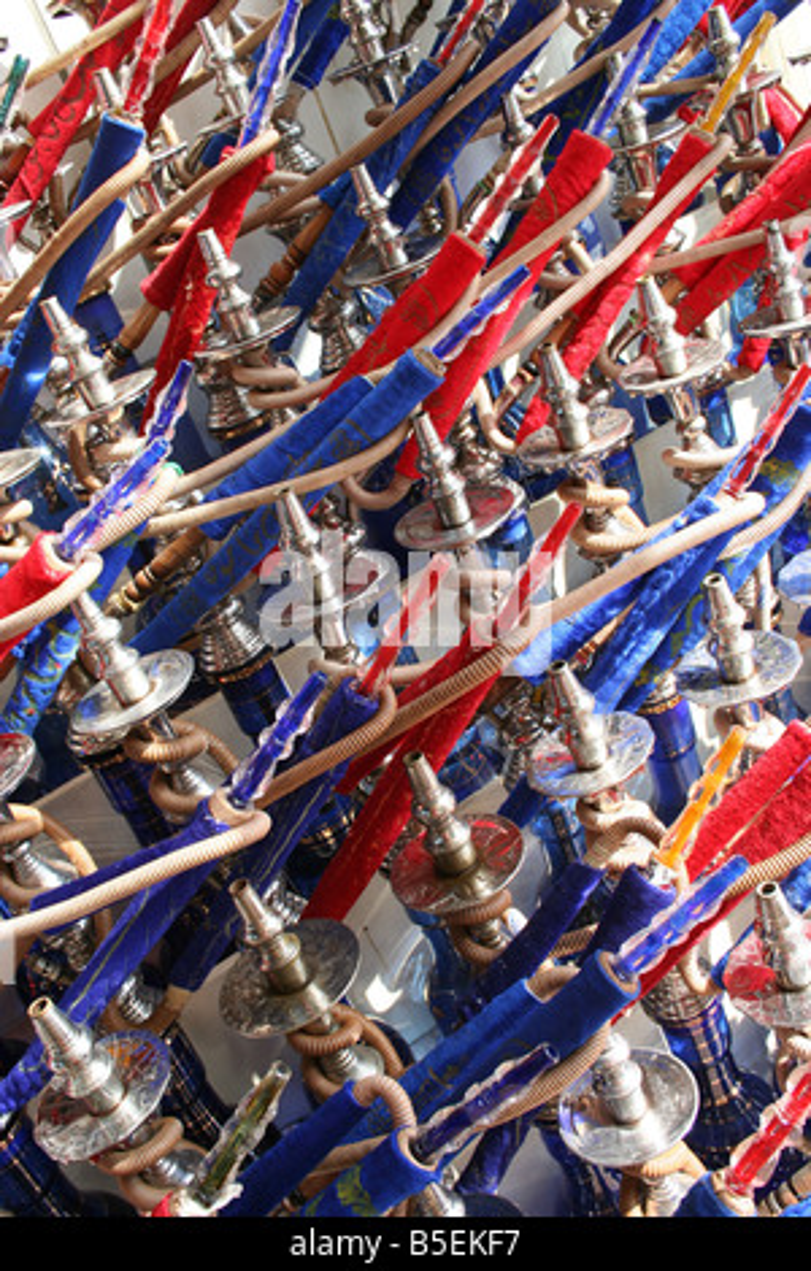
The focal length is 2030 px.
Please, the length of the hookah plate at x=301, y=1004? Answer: Approx. 0.12 m.
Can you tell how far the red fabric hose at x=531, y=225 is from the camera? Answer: Approx. 1.98 m.
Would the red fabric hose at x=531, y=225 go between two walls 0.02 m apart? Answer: No.
